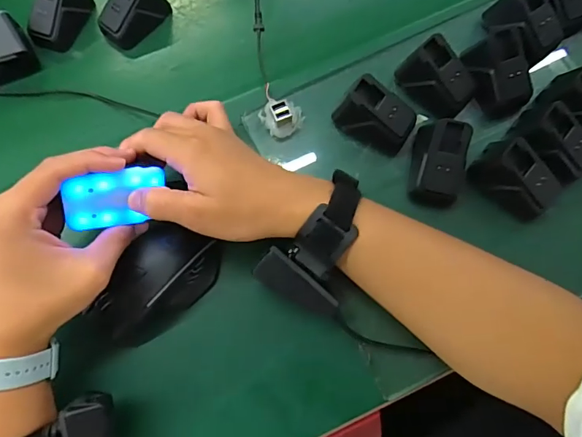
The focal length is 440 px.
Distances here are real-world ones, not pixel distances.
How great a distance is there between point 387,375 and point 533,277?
13.1cm

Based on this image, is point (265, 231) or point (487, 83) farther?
point (487, 83)

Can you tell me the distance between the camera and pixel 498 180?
37.2 cm

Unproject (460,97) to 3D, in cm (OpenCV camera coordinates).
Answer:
(14.6, -10.5, 38.3)

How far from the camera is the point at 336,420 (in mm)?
352

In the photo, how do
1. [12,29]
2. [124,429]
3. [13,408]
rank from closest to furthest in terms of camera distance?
[13,408] < [124,429] < [12,29]

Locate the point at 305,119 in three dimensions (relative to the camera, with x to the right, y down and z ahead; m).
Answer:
(0.013, -0.090, 0.403)

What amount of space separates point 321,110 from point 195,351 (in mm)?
239

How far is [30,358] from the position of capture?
11.68 inches

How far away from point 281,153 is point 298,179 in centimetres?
8.4

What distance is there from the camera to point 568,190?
378 millimetres

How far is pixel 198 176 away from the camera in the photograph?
0.995ft

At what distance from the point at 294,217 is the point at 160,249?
11.3cm

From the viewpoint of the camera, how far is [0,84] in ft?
1.396

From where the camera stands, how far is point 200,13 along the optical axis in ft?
1.478

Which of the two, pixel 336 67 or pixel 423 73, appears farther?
pixel 336 67

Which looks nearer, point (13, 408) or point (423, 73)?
point (13, 408)

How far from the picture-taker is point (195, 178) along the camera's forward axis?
0.304 metres

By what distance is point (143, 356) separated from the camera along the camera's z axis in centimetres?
36.3

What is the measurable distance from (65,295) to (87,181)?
0.252 feet

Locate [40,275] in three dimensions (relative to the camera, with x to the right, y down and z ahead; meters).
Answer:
(-0.161, 0.036, 0.282)

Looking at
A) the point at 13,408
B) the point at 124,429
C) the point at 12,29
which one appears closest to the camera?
the point at 13,408

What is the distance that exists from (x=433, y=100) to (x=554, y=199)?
131mm
